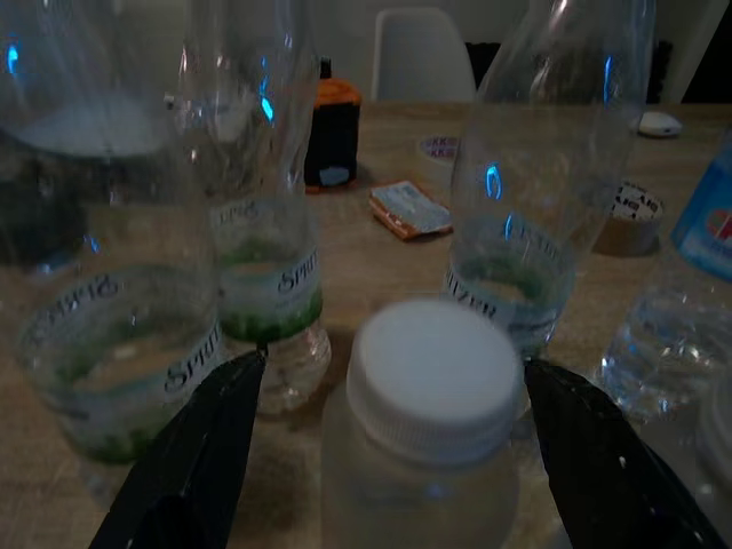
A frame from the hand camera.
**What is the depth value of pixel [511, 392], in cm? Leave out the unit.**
9.5

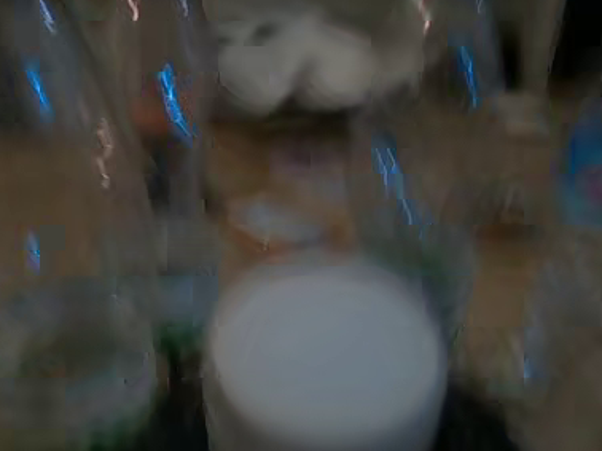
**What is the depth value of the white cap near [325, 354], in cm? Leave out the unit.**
8.4

